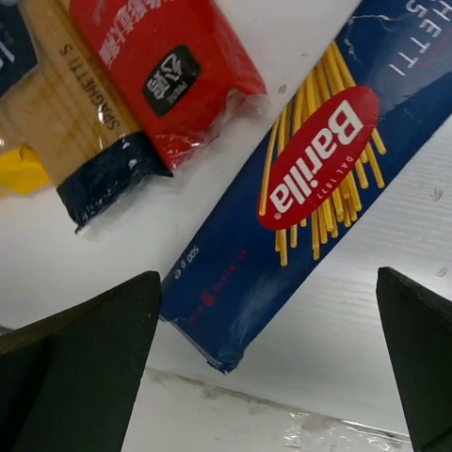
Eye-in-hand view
Operator: Lateral shift needed to align the end effector with the blue-labelled spaghetti bag at pixel x=391, y=77? Reply in plain English.
Robot: I'd say 0.056 m right.
Operator: how far is the blue-labelled spaghetti bag at pixel x=391, y=77 in front of gripper along the direction its pointing
Reply in plain English.
Robot: About 0.081 m.
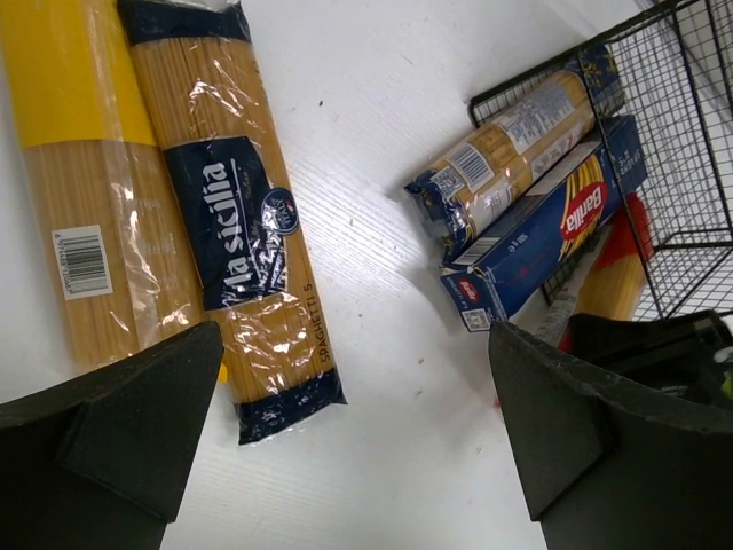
Operator: Lateral shift needed to align the end effector with the blue-labelled spaghetti bag at pixel x=191, y=52? Reply in plain English.
Robot: I'd say 0.098 m left.
Operator: how far is the red logo at pixel x=586, y=205 in front of gripper along the direction its pointing
Reply in plain English.
Robot: About 0.217 m.
